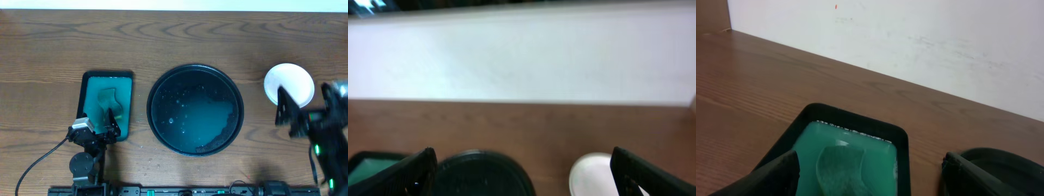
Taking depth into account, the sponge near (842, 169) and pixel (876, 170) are 5.2cm apart.
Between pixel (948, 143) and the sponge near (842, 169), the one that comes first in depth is the sponge near (842, 169).
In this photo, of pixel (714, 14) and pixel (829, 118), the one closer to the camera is pixel (829, 118).
